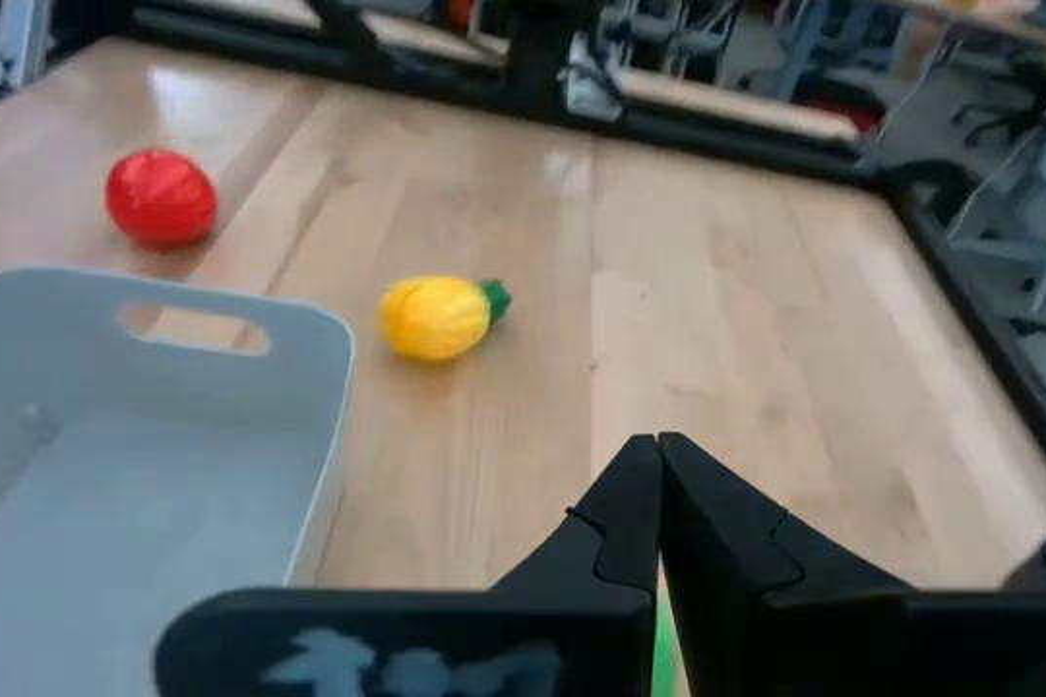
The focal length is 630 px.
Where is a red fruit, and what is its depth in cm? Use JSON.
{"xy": [161, 198], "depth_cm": 34.5}
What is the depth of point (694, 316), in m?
0.430
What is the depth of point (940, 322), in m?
0.494
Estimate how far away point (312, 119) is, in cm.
50.3
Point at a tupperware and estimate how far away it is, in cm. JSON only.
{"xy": [146, 446], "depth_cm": 27.6}
